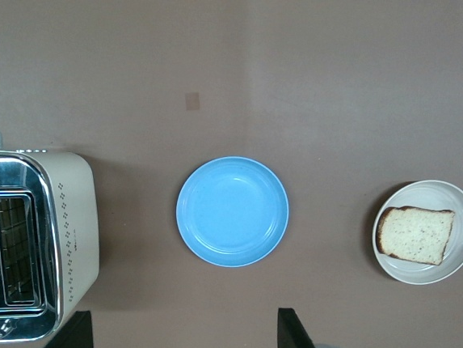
- Someone facing the camera is told to glance toward the toaster @ <35, 194>. With 12 o'clock straight ahead, should they glance nearer 3 o'clock or 9 o'clock?
= 3 o'clock
- If the gripper must avoid moving toward the toaster @ <35, 194>, should it shift right or left in the camera image?
= right
